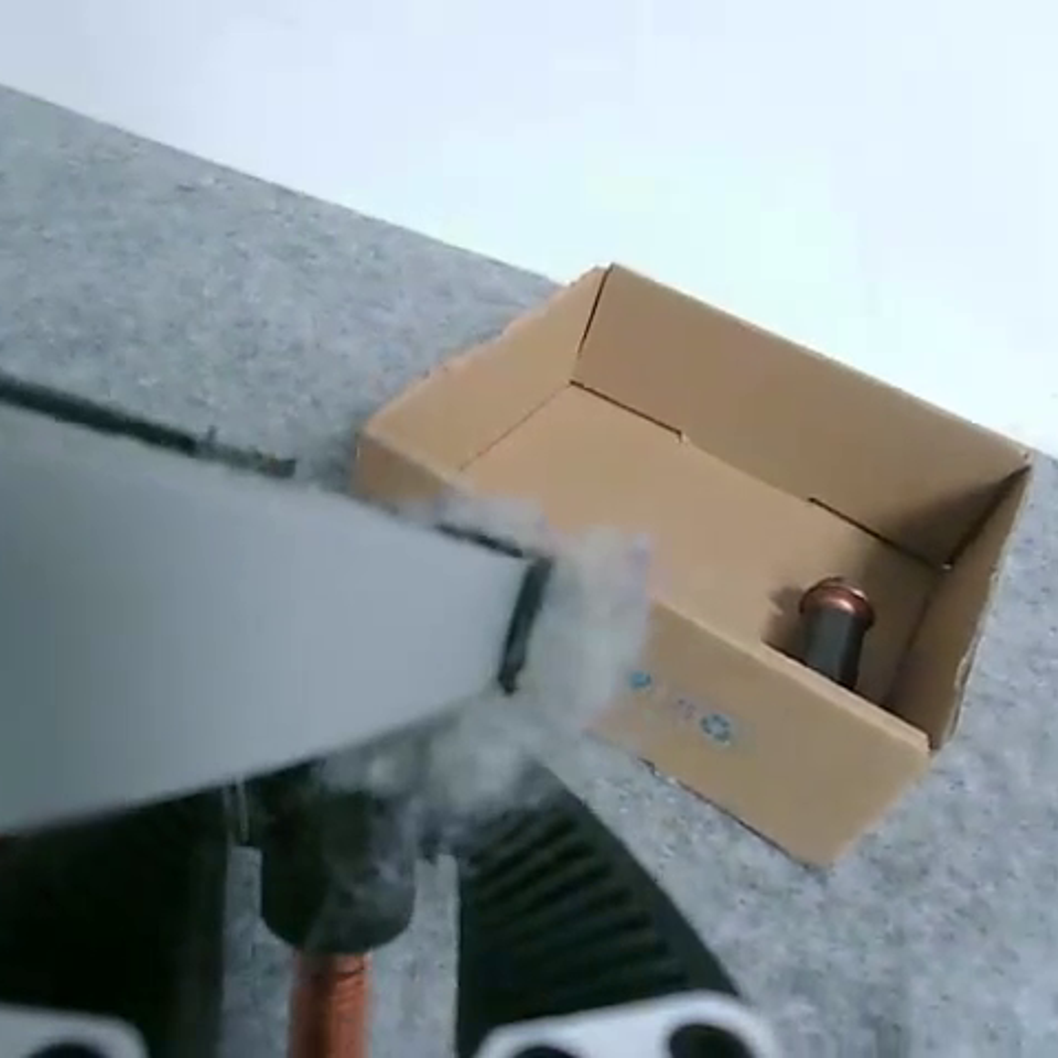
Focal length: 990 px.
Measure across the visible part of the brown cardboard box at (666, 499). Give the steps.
True size ~ 16.3 cm
Opposite edges: (451, 364), (964, 687)
Size in the image = sqrt((964 - 451)**2 + (687 - 364)**2) = 606 px
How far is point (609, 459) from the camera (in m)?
0.354
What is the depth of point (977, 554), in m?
0.304
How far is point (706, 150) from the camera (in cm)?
40.2
